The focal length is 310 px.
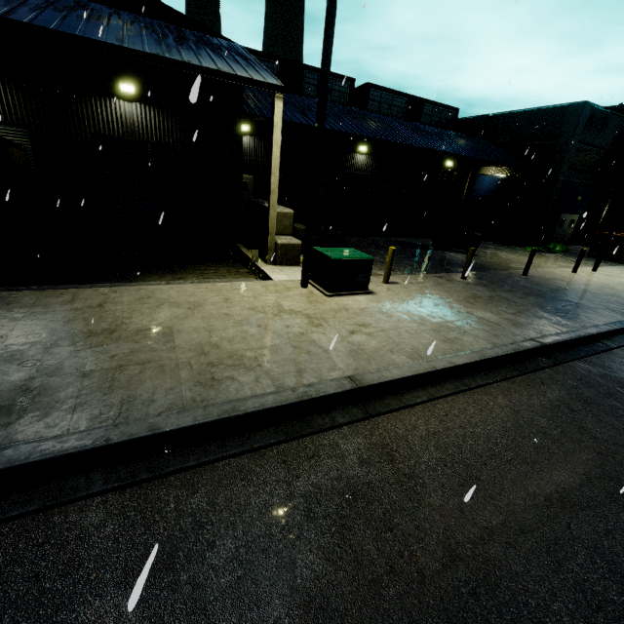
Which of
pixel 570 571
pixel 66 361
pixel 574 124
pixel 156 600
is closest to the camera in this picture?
pixel 156 600

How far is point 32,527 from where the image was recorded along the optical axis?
285cm

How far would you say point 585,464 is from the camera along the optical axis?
167 inches

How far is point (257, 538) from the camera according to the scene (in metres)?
2.96

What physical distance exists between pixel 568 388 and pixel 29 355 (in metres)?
9.38

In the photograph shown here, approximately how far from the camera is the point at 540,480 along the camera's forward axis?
12.9 feet

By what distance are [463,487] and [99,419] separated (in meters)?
4.43

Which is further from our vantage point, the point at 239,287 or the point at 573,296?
the point at 573,296

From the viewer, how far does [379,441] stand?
426 centimetres

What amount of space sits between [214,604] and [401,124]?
27317 mm

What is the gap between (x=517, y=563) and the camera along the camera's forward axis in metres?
3.00

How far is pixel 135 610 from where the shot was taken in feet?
7.87

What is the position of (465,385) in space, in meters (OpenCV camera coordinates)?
(2.76, 1.32, 5.60)

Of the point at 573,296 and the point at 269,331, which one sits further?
the point at 573,296

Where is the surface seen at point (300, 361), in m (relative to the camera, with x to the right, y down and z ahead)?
(-0.19, 0.85, 5.41)

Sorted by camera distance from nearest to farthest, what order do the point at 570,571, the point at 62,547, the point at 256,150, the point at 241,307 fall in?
the point at 62,547, the point at 570,571, the point at 241,307, the point at 256,150

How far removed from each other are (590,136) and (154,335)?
1326 inches

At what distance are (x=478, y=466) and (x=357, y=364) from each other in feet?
7.47

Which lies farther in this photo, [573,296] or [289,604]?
[573,296]

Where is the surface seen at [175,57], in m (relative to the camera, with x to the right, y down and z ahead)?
(-3.73, -6.99, 8.55)

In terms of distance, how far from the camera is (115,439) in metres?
3.49

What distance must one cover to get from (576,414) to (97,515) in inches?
272

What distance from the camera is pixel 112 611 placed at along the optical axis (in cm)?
238
